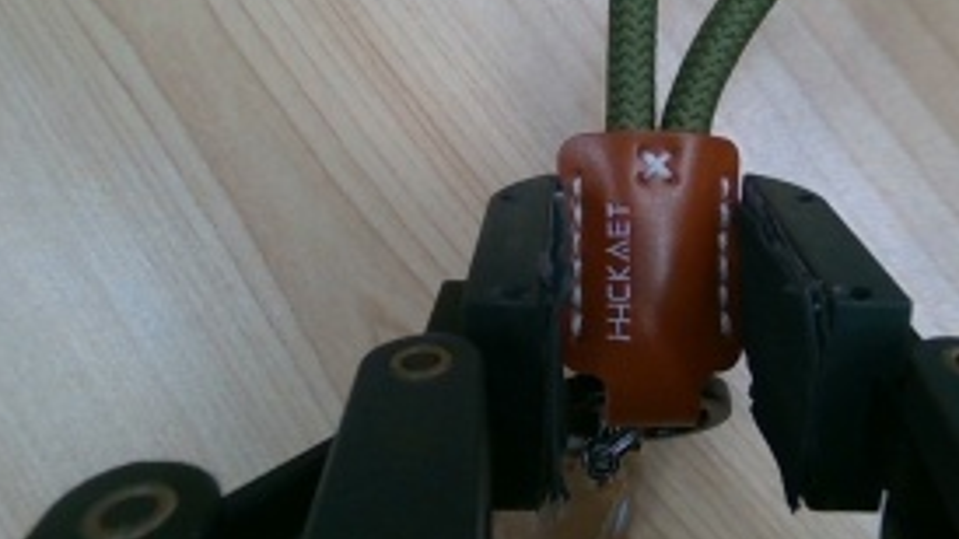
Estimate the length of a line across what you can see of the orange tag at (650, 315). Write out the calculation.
Physical size ≈ 3.7 cm
Edges: (646, 133), (653, 423)
Apparent size = √((653 − 646)² + (423 − 133)²) = 290 px
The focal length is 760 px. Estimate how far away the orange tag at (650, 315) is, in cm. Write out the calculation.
Depth = focal length × physical size / apparent size = 760 × 3.7 / 290 = 9.7 cm
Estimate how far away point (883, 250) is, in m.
0.144
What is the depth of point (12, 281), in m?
0.144
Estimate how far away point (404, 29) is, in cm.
15.0
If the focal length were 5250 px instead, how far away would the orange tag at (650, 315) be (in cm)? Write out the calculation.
Depth = focal length × physical size / apparent size = 5250 × 3.7 / 290 = 67.0 cm
